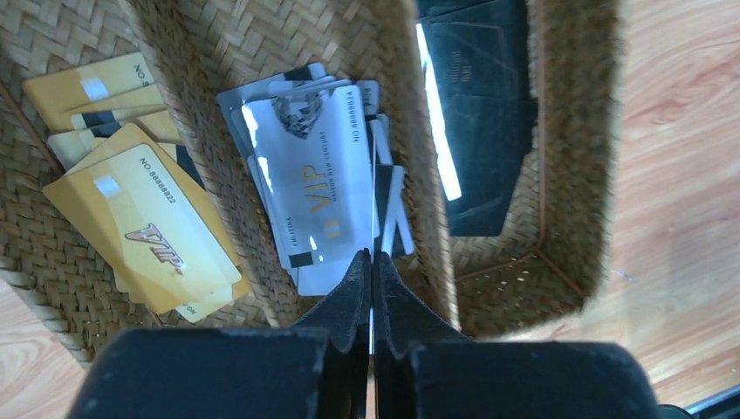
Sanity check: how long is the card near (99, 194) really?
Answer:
89 mm
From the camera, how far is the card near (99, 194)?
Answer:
174 mm
